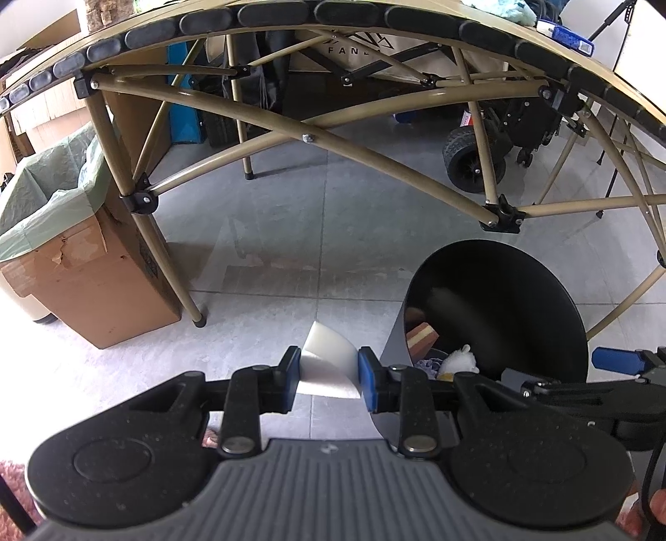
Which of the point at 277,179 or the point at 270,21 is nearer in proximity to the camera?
the point at 270,21

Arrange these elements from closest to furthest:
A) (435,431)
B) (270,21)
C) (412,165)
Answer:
(435,431)
(270,21)
(412,165)

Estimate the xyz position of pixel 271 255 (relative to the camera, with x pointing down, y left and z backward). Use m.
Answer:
(-0.048, 0.124, -0.643)

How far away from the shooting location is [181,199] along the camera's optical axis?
2.424ft

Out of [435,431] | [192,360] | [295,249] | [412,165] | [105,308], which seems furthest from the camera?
[412,165]

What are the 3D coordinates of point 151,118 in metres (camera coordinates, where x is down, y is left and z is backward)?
(-0.468, 0.525, -0.714)

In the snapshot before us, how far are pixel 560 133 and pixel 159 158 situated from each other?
5.730 ft

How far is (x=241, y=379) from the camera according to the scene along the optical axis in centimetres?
9.1

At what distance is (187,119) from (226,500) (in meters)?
1.035

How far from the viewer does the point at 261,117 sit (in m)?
0.210

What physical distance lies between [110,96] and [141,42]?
69.5cm

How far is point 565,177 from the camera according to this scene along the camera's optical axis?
0.899 metres

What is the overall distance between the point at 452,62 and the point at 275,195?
0.543 meters

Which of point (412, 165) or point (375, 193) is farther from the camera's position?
point (412, 165)

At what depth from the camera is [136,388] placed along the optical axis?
46.7 centimetres

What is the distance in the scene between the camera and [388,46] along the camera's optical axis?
0.556 metres

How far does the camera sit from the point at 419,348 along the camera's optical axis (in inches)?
17.01

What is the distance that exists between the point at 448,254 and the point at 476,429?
28.1 centimetres

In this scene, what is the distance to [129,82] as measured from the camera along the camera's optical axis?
0.174m

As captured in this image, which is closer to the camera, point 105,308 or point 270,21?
point 270,21

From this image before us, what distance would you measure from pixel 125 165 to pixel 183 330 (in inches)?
14.19

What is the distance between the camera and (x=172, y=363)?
502 millimetres

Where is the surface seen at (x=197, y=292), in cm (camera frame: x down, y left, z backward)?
(2.8, 26.8, -58.7)
